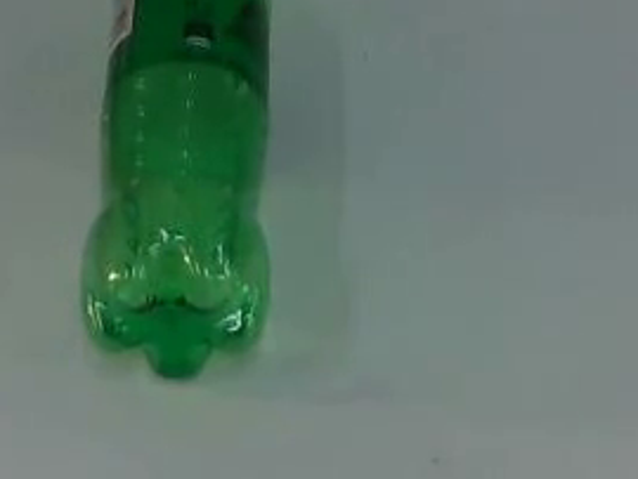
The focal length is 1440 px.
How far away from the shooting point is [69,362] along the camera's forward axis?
0.481m

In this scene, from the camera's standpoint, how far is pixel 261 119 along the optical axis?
50.6 cm

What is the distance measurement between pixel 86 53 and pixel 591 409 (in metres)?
0.252

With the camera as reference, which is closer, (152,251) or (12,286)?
(152,251)

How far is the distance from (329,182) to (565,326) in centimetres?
10.5

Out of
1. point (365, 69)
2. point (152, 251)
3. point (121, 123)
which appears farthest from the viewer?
point (365, 69)

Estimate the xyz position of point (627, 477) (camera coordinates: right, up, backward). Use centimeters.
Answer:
(9.7, -7.6, -46.3)

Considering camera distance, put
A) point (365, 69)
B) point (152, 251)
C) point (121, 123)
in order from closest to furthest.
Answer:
point (152, 251) → point (121, 123) → point (365, 69)

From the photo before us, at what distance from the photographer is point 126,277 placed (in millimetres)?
450

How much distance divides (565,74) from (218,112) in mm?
171

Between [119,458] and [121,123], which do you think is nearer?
[119,458]

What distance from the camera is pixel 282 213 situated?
0.533m

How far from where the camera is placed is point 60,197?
0.534 meters

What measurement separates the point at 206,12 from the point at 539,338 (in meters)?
0.164

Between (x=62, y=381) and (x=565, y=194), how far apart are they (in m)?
0.201

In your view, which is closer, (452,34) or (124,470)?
(124,470)

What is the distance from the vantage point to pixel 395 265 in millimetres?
519

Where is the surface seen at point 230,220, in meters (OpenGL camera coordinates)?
(-0.029, 0.006, -0.464)

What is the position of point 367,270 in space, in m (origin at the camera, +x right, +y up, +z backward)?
(0.017, -0.011, -0.517)

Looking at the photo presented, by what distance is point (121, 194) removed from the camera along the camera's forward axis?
0.469m

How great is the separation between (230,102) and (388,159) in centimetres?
8.7

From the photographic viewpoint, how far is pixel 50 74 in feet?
1.899

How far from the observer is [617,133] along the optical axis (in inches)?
22.46
